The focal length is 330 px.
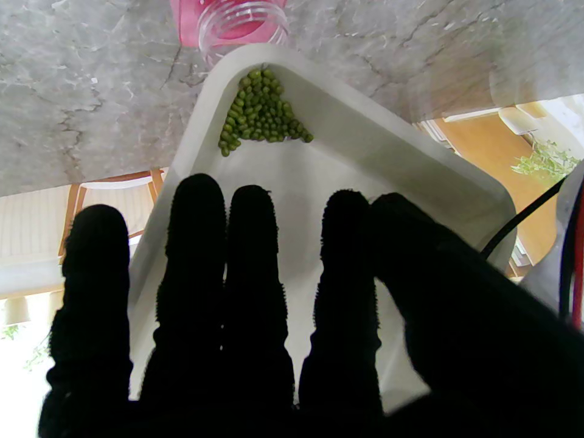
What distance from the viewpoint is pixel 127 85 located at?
1.163 ft

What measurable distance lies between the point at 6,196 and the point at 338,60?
57.2 centimetres

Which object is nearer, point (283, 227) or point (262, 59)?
point (262, 59)

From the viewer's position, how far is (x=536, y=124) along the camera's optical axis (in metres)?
0.761

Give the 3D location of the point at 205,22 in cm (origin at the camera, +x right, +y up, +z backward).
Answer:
(-4.3, 9.7, -16.0)

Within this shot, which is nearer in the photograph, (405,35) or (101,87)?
(101,87)

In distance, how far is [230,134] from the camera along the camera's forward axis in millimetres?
181

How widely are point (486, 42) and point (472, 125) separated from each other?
26.8 cm

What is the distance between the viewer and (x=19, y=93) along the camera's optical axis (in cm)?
31.5

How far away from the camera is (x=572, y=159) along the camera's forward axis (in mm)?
712

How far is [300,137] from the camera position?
0.206m

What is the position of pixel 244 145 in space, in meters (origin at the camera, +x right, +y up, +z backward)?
(-0.028, 0.043, -0.193)

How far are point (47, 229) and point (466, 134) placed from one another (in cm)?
81.0

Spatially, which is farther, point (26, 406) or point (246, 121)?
point (26, 406)

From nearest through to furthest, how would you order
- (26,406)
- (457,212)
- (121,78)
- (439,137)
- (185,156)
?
(185,156) → (457,212) → (121,78) → (26,406) → (439,137)

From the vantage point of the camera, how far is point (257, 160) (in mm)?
198

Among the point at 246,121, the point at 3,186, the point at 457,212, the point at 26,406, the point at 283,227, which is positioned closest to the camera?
the point at 246,121

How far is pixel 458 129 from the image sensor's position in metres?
0.726

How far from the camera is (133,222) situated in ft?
1.792

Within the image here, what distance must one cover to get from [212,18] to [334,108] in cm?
7.6

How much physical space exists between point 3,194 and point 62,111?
273 millimetres

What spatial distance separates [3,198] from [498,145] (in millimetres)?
930

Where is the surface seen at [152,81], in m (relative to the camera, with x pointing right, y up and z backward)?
(-0.157, 0.156, -0.361)
